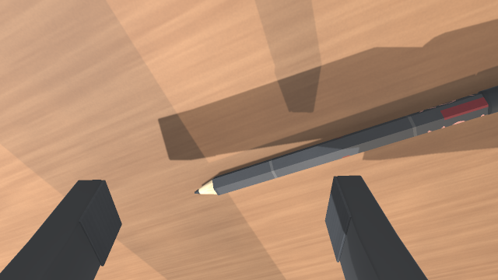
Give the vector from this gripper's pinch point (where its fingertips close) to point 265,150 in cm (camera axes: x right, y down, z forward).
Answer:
(1.7, -1.8, 2.7)

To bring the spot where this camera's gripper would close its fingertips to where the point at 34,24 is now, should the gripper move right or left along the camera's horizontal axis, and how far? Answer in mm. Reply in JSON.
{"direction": "left", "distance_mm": 63}

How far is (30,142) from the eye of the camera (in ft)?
0.429

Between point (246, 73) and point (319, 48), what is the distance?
0.027 metres

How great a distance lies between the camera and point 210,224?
0.166m

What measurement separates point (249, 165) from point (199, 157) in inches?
0.92

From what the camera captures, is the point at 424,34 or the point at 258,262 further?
the point at 258,262

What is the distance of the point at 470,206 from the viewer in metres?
0.154

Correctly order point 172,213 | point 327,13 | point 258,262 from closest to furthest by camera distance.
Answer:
point 327,13, point 172,213, point 258,262

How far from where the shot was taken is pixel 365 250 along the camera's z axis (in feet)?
0.249

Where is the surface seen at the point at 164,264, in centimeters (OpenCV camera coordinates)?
(-5.6, 8.2, 19.2)

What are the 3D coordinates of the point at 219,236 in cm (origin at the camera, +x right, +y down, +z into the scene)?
(-1.8, 5.7, 17.3)

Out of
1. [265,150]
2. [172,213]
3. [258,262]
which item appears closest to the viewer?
[265,150]

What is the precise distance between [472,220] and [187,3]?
0.181m

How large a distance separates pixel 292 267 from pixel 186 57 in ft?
0.498

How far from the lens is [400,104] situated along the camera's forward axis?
0.385 ft

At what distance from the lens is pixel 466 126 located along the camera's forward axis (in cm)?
12.3

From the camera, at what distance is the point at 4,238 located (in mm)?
176

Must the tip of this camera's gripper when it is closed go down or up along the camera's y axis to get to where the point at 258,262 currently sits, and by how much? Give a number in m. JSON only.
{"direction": "down", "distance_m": 0.057}

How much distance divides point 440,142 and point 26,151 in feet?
0.613

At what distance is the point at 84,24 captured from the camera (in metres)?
0.099

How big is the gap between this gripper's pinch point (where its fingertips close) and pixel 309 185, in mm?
57

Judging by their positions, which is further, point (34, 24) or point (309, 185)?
point (309, 185)

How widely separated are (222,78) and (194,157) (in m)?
0.043

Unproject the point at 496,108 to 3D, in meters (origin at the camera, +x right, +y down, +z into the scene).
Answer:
(0.091, -0.012, 0.107)

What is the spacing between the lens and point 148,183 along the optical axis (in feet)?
0.479
